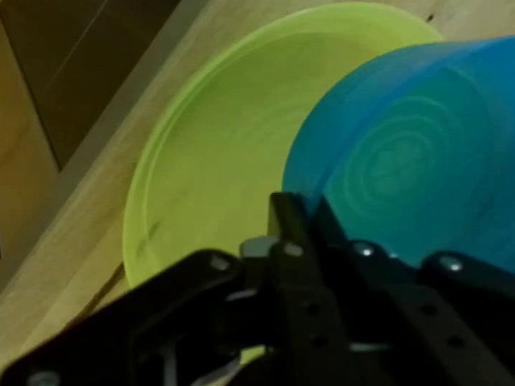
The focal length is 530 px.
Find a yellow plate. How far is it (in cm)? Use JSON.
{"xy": [204, 176], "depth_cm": 23.7}
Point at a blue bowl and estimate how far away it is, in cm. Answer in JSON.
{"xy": [482, 155], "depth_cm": 20.1}
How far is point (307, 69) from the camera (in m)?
0.23
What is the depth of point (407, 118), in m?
0.20
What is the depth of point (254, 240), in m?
0.14
